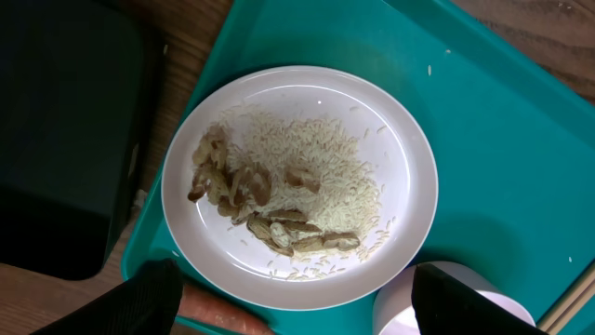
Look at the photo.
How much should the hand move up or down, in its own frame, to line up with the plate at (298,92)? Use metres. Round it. The gripper should go 0.03 m up.
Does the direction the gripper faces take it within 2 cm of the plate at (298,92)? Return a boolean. False
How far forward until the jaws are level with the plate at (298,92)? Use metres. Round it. The plate at (298,92) is 0.12 m ahead.
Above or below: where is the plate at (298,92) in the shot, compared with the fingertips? In the shot, the plate at (298,92) is above the fingertips.
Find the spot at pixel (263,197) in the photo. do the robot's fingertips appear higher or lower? In the photo, the robot's fingertips appear lower than the spot at pixel (263,197).
